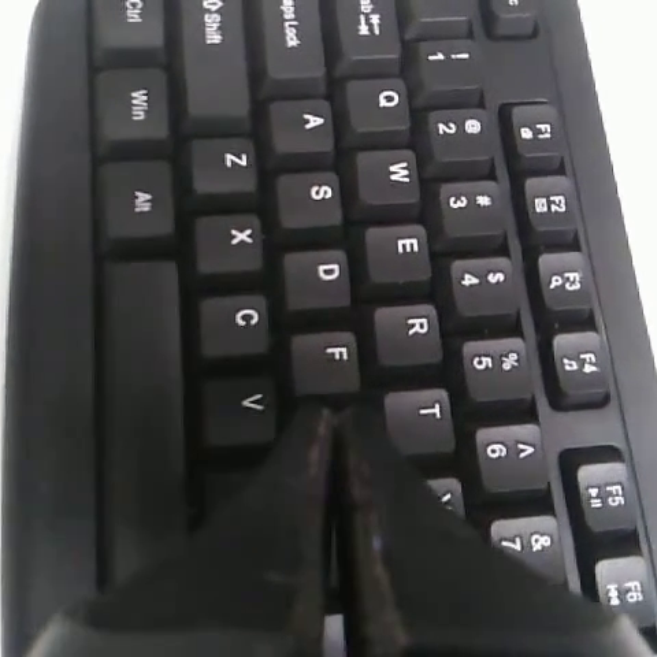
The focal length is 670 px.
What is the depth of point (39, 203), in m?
0.154
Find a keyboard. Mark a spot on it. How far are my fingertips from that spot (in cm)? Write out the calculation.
Where the fingertips would meet: at (336, 490), depth ≈ 12.0 cm
Keyboard: at (290, 201), depth ≈ 15.5 cm
Ahead = object depth - fingertip depth = 15.5 - 12.0 = 3.5 cm
Right of the fingertips ≈ -1.0 cm
Down from the fingertips ≈ -5.6 cm
Total distance = √(ahead² + right² + down²) = √(3.5² + (-1.0)² + (-5.6)²) = 6.7 cm
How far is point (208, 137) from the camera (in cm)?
15.8
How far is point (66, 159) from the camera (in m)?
0.156
